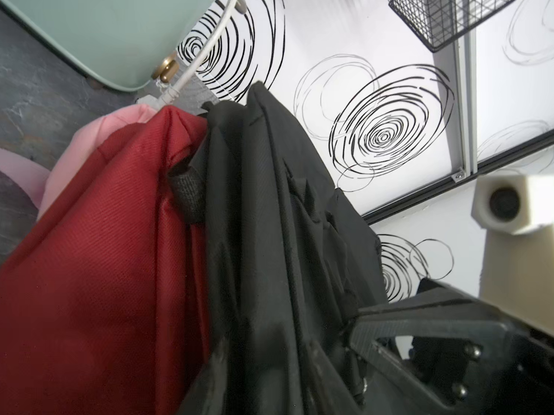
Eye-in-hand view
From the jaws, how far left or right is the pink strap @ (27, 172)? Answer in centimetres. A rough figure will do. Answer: Left: 16 cm.
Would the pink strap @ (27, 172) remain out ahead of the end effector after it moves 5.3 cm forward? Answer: Yes.
